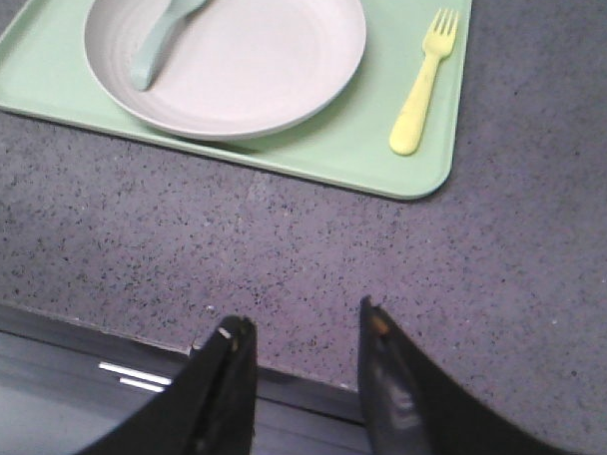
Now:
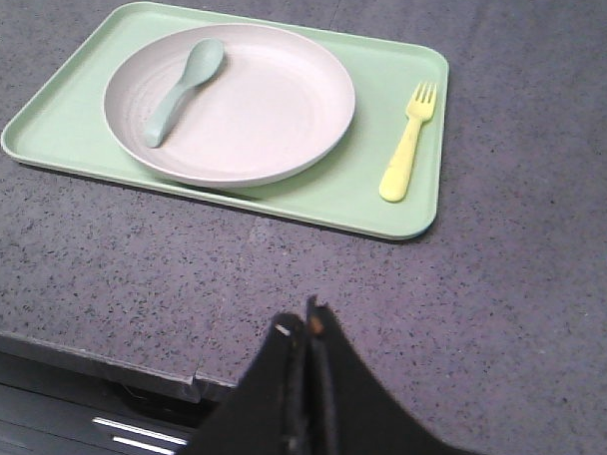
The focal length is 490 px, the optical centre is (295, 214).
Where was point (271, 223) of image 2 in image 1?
[271, 179]
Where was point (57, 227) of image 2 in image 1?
[42, 184]
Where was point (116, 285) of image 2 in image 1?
[108, 249]
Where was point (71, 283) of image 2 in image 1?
[61, 246]
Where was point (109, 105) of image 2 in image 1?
[90, 40]
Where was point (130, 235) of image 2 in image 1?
[121, 193]
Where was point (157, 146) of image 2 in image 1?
[145, 88]
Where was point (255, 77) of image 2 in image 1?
[253, 3]
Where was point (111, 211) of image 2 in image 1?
[99, 164]
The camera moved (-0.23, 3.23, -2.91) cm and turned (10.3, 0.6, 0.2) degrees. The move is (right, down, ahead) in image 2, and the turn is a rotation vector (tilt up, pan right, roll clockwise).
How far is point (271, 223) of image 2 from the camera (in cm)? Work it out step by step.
In image 1: (271, 179)
Lens distortion: small
With the camera's turn undone = (271, 179) rotated by (-10.3, -0.6, -0.2) degrees = (266, 267)
Parallax in y = 267 - 223 = 44 px
Pixels from centre = 267 - 214 = 53 px
Depth = (focal length * move down - pixels from centre * move ahead) / parallax = (490 * 3.23 - 53 * (-2.91)) / 44 = (1582.7 - (-154.23)) / 44 = 1736.93 / 44 = 39.5 cm
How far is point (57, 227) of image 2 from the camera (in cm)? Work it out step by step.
In image 1: (42, 184)
Lens distortion: small
With the camera's turn undone = (42, 184) rotated by (-10.3, -0.6, -0.2) degrees = (34, 273)
Parallax in y = 273 - 227 = 46 px
Pixels from centre = 273 - 214 = 59 px
Depth = (focal length * move down - pixels from centre * move ahead) / parallax = (490 * 3.23 - 59 * (-2.91)) / 46 = (1582.7 - (-171.69)) / 46 = 1754.39 / 46 = 38.1 cm
